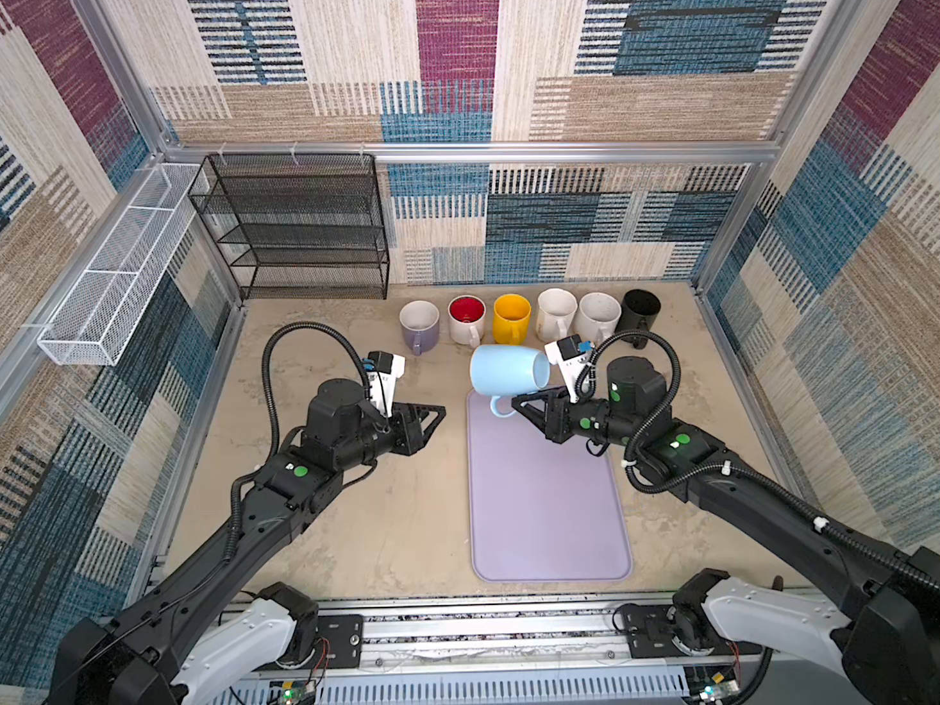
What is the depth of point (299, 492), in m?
0.55
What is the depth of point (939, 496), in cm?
66.8
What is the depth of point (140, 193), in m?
0.85
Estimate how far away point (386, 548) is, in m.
0.84
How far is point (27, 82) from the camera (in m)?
0.66
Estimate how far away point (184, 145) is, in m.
0.95
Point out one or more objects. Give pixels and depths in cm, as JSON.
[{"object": "black mug", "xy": [640, 306], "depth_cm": 107.0}, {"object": "white wire mesh basket", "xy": [93, 326], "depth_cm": 71.3}, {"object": "black wire shelf rack", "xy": [288, 226], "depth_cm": 112.4}]
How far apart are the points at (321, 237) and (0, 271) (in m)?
0.62
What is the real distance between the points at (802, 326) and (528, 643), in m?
0.76
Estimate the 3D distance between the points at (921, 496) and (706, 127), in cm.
71.1
